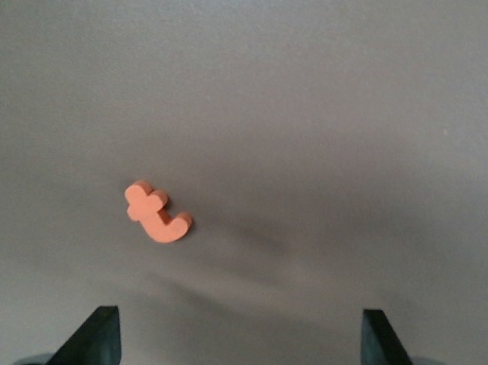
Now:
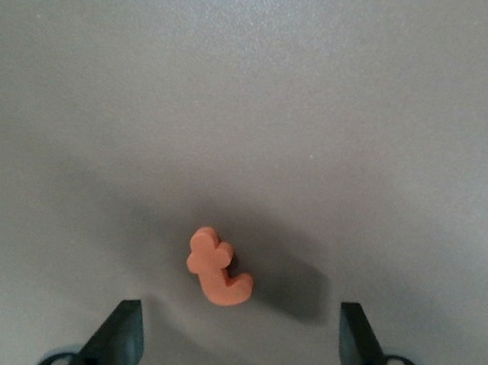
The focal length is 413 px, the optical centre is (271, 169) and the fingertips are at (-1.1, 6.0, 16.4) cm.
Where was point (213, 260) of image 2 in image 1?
[148, 206]
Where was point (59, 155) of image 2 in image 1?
[0, 150]
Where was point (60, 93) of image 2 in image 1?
out of view
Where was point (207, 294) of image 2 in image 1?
[152, 235]
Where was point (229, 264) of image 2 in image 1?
[162, 206]
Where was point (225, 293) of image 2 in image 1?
[166, 231]
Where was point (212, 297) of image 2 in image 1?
[156, 237]
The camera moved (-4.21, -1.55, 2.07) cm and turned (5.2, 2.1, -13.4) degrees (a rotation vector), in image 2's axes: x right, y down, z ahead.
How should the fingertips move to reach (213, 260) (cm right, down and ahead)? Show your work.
In image 1: (148, 206)
Lens distortion: small
Without the rotation = (148, 206) rotated by (-5.2, -2.1, 13.4) degrees = (120, 212)
Parallax in x = 120 - 213 = -93 px
Pixels from centre = 120 - 271 = -151 px
Depth = (focal length * move right - pixels from centre * move ahead) / parallax = (413 * (-4.21) - (-151) * 2.07) / (-93) = (-1738.73 - (-312.57)) / (-93) = -1426.16 / (-93) = 15.3 cm
Right of the camera = (x - centre x) * depth / focal length = (213 - 271) * 15.3 / 413 = -2.1 cm
Down from the camera = (y - centre y) * depth / focal length = (260 - 169) * 15.3 / 413 = 3.4 cm
Offset = (right, down, depth) - fingertips = (-2.1, 3.4, 15.3) - (-1.1, 6.0, 16.4) = (-1.0, -2.6, -1.1) cm
Between the fingers? no
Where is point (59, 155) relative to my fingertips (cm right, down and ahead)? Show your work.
In image 1: (0, 150)
Lens distortion: small
Without the rotation = (0, 150) rotated by (-5.2, -2.1, 13.4) degrees = (-12, 122)
Parallax in x = -12 - 59 = -71 px
Pixels from centre = -12 - 271 = -283 px
Depth = (focal length * move right - pixels from centre * move ahead) / parallax = (413 * (-4.21) - (-283) * 2.07) / (-71) = (-1738.73 - (-585.81)) / (-71) = -1152.92 / (-71) = 16.2 cm
Right of the camera = (x - centre x) * depth / focal length = (59 - 271) * 16.2 / 413 = -8.3 cm
Down from the camera = (y - centre y) * depth / focal length = (155 - 169) * 16.2 / 413 = -0.5 cm
Offset = (right, down, depth) - fingertips = (-8.3, -0.5, 16.2) - (-1.1, 6.0, 16.4) = (-7.2, -6.5, -0.2) cm
Between the fingers? no
